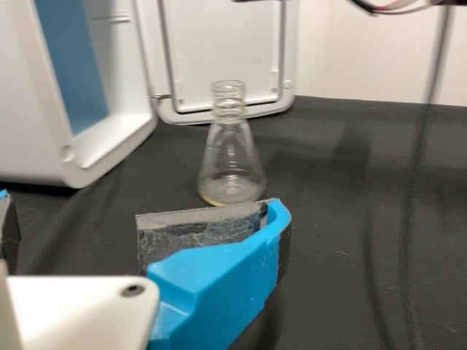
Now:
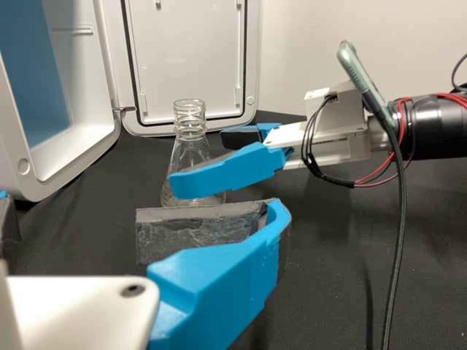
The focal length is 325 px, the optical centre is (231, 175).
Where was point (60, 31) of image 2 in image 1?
[98, 20]
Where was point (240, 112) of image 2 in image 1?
[277, 97]
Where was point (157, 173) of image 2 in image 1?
[194, 161]
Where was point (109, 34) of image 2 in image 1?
[145, 21]
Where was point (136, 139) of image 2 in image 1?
[173, 128]
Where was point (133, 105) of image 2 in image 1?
[169, 93]
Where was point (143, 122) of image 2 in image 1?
[179, 110]
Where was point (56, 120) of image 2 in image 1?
[96, 110]
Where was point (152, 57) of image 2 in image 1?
[188, 43]
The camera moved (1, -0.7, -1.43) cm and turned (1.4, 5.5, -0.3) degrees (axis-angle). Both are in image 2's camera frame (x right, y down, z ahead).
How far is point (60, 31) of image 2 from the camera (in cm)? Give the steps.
In image 1: (98, 20)
Lens distortion: small
Corrected for the turn = (98, 20) rotated by (-1.4, -5.5, 0.3) degrees = (63, 22)
Disparity in y = 22 - 31 = -9 px, too small to triangulate
Depth ≈ 52.3 cm
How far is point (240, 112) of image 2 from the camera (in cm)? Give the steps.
In image 1: (277, 97)
Lens distortion: small
Corrected for the turn = (277, 97) rotated by (-1.4, -5.5, 0.3) degrees = (246, 106)
Disparity in x = 246 - 240 = 6 px, too small to triangulate
Depth ≈ 67.0 cm
